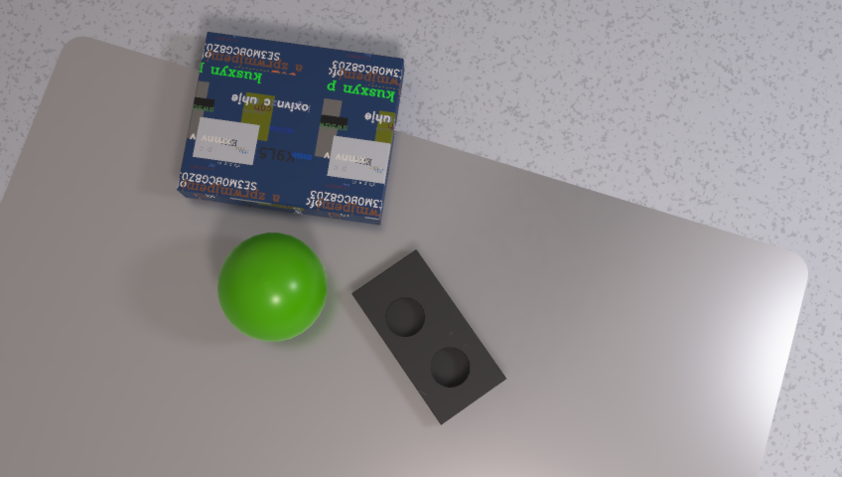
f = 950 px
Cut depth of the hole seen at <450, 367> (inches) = 0.3
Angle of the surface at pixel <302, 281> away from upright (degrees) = 50
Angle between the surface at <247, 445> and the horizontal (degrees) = 0
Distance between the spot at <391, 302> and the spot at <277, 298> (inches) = 2.8
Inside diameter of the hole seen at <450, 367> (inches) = 0.8
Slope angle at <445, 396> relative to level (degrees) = 0
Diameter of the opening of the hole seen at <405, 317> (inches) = 0.8
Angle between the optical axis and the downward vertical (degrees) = 10
